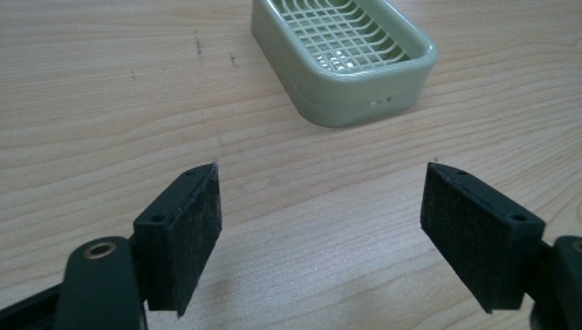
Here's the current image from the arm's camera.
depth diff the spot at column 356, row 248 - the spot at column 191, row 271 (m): 0.058
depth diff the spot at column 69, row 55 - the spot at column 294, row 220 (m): 0.052
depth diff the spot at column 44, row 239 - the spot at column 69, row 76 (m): -0.057
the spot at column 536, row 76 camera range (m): 0.224
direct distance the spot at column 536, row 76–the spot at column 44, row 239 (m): 0.322
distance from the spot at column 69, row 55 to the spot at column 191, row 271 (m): 0.193
